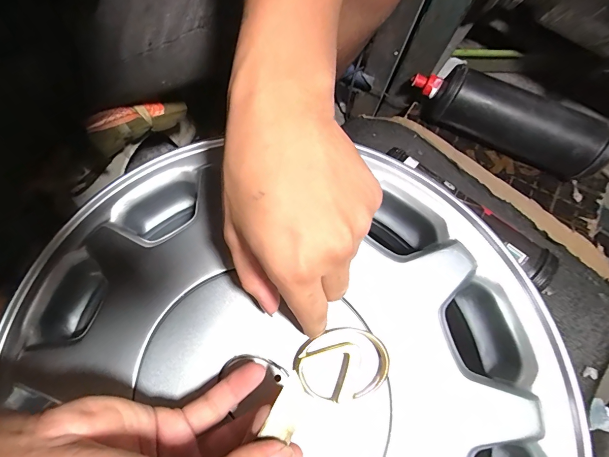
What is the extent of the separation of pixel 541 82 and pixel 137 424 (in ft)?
2.98

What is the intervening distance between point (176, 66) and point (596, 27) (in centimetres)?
59.0

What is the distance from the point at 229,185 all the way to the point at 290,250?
0.166ft

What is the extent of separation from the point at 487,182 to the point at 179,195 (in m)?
0.43

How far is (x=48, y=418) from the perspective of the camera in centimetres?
15.2

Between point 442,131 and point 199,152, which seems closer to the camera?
point 199,152

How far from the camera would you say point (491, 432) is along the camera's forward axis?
0.811 feet

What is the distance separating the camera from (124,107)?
0.46 m

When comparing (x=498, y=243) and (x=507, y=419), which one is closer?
(x=507, y=419)

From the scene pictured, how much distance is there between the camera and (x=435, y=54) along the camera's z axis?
1.663 ft

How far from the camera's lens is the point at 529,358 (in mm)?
275

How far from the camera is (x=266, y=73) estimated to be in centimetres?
17.1

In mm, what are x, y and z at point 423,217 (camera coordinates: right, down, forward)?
(99, -9, 314)

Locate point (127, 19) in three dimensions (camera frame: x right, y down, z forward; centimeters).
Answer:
(-17.3, -20.3, 32.2)

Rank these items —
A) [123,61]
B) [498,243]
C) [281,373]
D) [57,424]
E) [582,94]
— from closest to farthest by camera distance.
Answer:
[57,424] → [281,373] → [498,243] → [123,61] → [582,94]

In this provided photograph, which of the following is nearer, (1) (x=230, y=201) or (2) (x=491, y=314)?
(1) (x=230, y=201)

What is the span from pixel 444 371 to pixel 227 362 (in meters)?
0.16

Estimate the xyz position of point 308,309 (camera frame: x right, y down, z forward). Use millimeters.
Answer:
(1, 45, 193)

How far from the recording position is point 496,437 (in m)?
0.25

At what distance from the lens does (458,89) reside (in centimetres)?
51.6

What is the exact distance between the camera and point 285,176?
173 millimetres

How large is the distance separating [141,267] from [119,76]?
0.23 meters

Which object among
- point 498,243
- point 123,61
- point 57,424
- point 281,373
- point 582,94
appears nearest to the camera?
point 57,424
